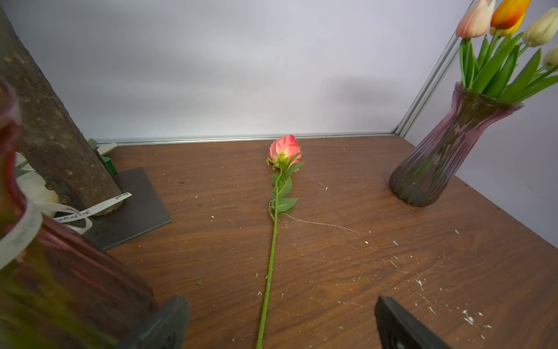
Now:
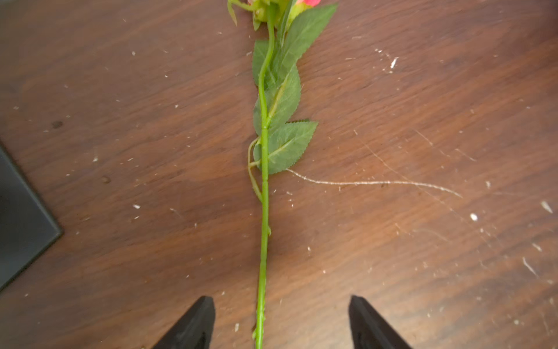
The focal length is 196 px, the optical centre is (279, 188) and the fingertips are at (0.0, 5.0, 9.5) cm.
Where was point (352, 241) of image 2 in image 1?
[314, 244]
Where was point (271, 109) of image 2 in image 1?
[280, 190]
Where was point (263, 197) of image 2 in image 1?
[275, 219]
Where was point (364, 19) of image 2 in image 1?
[313, 174]
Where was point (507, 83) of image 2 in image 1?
[370, 201]
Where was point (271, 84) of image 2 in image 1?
[280, 184]
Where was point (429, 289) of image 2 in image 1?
[352, 268]
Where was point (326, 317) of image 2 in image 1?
[303, 275]
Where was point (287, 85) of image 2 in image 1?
[287, 184]
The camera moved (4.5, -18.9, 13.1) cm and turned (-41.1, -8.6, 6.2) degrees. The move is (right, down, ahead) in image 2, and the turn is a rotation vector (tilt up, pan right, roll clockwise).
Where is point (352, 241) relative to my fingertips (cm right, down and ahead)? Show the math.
Same point in image 1: (314, 244)
Lens distortion: small
Corrected for the turn = (314, 244) rotated by (41.1, 8.6, -6.2) degrees = (349, 88)
Parallax in y = 88 - 241 = -153 px
Pixels from centre = 88 - 188 = -100 px
Depth = (focal length × move down - pixels from centre × move ahead) / parallax = (196 × (-18.9) - (-100) × 13.1) / (-153) = (-3704.4 - (-1310)) / (-153) = -2394.4 / (-153) = 15.6 cm
Right of the camera ≈ 5.8 cm
Down from the camera ≈ 3.9 cm
From the fingertips = (right, down, depth) - fingertips = (5.8, 3.9, 15.6) - (0.0, 5.0, 9.5) = (5.8, -1.1, 6.1) cm
If I closed now, would that point be between the fingertips? no
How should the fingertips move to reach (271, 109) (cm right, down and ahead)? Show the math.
Same point in image 1: (280, 190)
Lens distortion: small, but non-square pixels can throw off triangulation
Depth ≈ 15.4 cm
Right of the camera ≈ -0.6 cm
Down from the camera ≈ -5.8 cm
From the fingertips = (right, down, depth) - fingertips = (-0.6, -5.8, 15.4) - (0.0, 5.0, 9.5) = (-0.6, -10.8, 5.9) cm
If I closed now, would that point be between the fingertips? no
